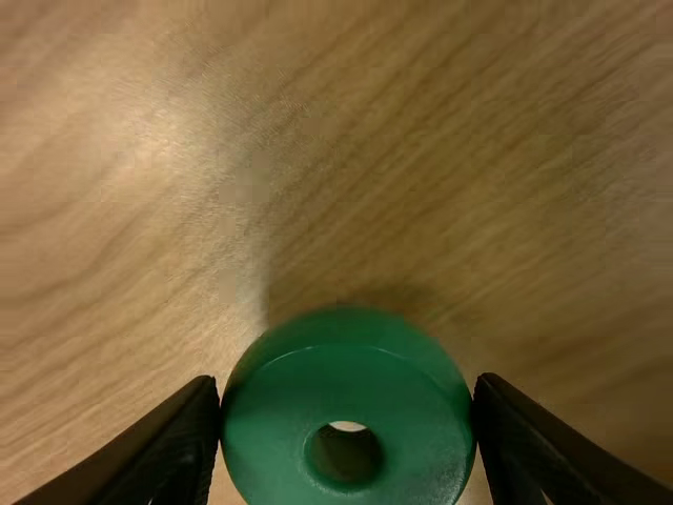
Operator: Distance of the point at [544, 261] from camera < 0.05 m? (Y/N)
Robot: N
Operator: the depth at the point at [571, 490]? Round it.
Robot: 0.06 m
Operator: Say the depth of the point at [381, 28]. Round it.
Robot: 0.10 m
